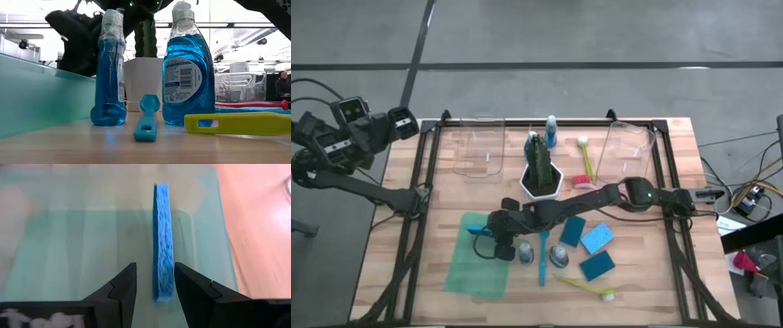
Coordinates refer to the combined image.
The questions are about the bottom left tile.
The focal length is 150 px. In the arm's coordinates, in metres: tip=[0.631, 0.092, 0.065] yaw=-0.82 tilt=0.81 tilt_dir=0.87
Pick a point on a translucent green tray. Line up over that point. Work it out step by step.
Translucent green tray: pixel (68, 250)
Where the gripper would land: (158, 270)
Gap right in the image ~ -0.120 m
Gap up in the image ~ 0.045 m
Image right, in the arm's axes = (cos(yaw), sin(yaw)) = (cos(-0.82), sin(-0.82)) = (0.682, -0.731)
Image up, in the arm's axes = (-sin(yaw), cos(yaw)) = (0.731, 0.682)
Move = gap right * image right + gap up * image up = -0.120 * (0.682, -0.731) + 0.045 * (0.731, 0.682) = (-0.049, 0.118) m
Target = tip + move = (0.631, 0.092) + (-0.049, 0.118) = (0.582, 0.210) m
Distance to move = sqrt((-0.049)**2 + 0.118**2) = 0.128 m
Already lined up (within 0.02 m)? 0.128 >= 0.02, so no
